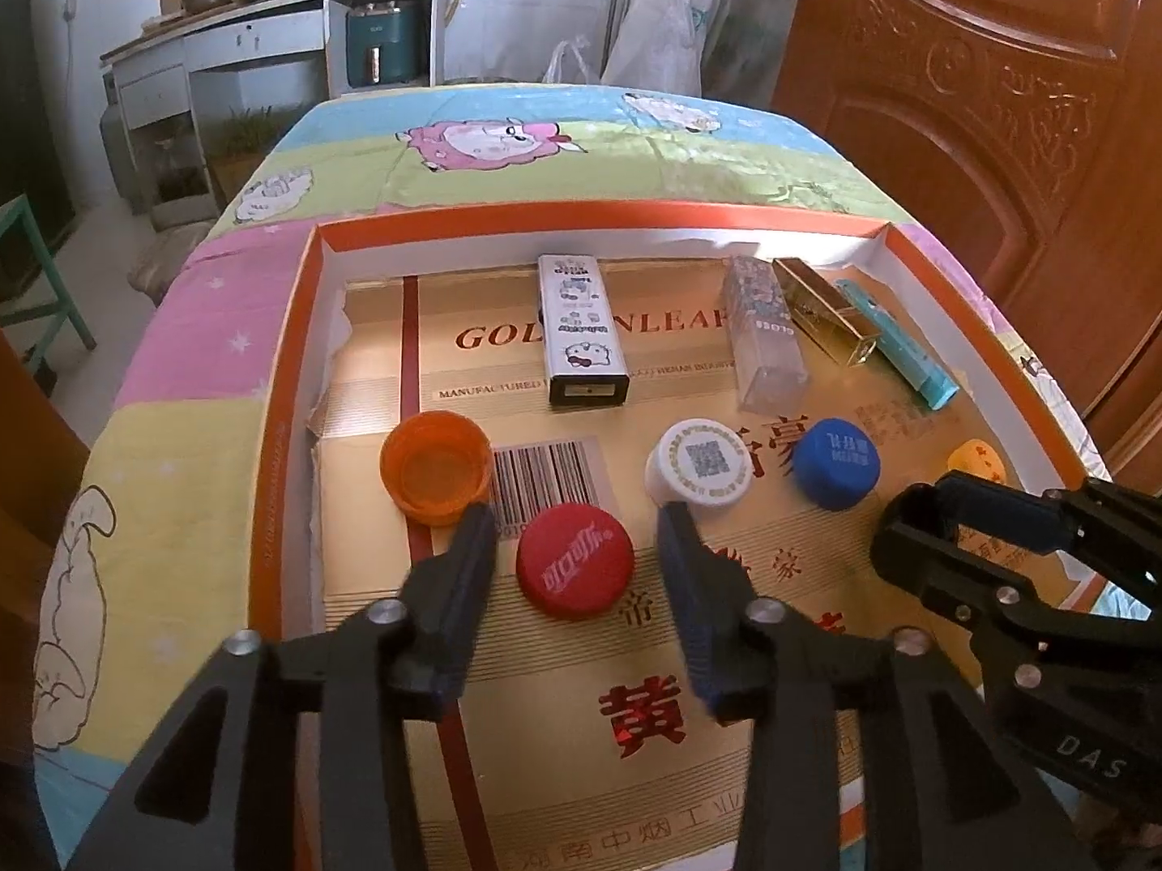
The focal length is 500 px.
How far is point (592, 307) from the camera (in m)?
0.178
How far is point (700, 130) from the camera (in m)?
0.388
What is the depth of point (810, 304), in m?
0.198
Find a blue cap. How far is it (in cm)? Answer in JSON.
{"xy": [835, 463], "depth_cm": 13.8}
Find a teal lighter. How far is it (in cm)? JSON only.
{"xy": [897, 351], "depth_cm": 19.2}
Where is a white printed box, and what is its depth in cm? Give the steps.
Location: (580, 340)
Opposite edges: (543, 334), (616, 327)
Apparent size = sqrt((616 - 543)**2 + (334 - 327)**2) = 73 px
Physical size ~ 2.5 cm
Distance = focal length * physical size / apparent size = 500 * 2.5 / 73 = 17.1 cm
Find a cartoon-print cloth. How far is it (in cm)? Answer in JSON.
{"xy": [505, 145], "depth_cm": 31.5}
